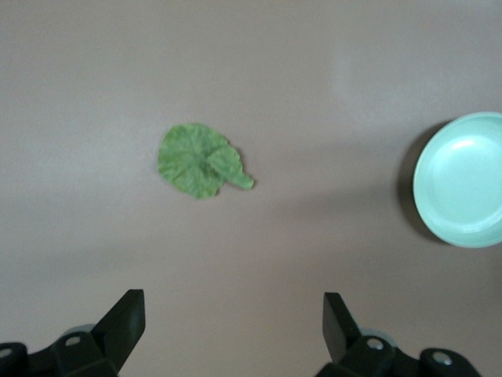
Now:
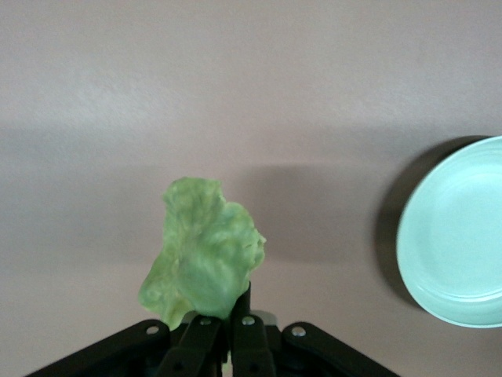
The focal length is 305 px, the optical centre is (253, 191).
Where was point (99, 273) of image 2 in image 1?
[219, 251]
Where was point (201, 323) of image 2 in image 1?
on the gripper
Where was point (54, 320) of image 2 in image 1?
[192, 290]
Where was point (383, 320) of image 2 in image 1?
[416, 254]
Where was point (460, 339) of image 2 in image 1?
[472, 260]
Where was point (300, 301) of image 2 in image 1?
[356, 249]
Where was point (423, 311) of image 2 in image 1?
[442, 243]
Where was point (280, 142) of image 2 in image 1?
[327, 144]
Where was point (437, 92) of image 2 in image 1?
[420, 96]
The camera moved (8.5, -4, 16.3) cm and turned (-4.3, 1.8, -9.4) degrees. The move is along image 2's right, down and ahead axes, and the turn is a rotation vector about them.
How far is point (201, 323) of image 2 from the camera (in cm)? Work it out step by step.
Match in image 1: it moves with the camera, so can't triangulate
Depth by eye: about 11.6 cm
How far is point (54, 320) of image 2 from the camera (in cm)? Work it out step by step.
Match in image 1: (192, 290)
Lens distortion: small
Corrected for the turn = (192, 290) rotated by (4.3, -1.8, 9.4) degrees = (170, 254)
Disparity in x = 170 - 54 = 116 px
Pixels from centre = 170 - 253 = -83 px
Depth = (focal length * move right - pixels from centre * move ahead) / disparity = (305 * 8.5 - (-83) * 16.3) / 116 = (2592.5 - (-1352.9)) / 116 = 3945.4 / 116 = 34.0 cm
